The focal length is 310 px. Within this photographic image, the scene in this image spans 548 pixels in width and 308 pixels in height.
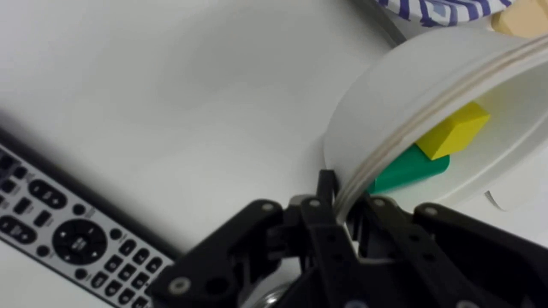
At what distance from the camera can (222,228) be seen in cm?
11.0

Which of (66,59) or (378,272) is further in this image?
(66,59)

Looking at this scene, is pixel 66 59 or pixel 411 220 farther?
pixel 66 59

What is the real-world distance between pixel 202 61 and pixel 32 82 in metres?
0.097

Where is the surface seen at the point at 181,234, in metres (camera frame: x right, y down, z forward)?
(-0.066, 0.054, 0.216)

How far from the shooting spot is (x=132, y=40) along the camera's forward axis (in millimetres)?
188

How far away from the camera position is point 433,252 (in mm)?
93

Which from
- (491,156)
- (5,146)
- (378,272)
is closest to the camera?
(378,272)

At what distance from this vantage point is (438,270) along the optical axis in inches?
3.32

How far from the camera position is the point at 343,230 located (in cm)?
10.3

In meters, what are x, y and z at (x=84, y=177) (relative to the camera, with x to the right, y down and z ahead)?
(-0.120, 0.014, 0.197)

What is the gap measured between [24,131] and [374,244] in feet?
0.667

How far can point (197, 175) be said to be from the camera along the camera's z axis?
211 millimetres

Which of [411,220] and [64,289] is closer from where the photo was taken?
[411,220]

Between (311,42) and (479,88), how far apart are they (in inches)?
4.93

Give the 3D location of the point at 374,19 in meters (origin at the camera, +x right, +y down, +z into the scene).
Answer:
(0.066, -0.091, 0.211)

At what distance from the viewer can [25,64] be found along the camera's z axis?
0.590 feet

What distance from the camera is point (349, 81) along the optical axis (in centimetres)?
21.7

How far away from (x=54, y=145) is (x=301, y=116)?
155 mm

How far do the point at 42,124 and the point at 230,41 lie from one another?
0.123 meters

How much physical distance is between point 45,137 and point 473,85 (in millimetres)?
221

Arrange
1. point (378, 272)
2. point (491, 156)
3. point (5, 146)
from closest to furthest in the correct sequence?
point (378, 272), point (5, 146), point (491, 156)

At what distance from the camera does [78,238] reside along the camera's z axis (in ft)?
0.599
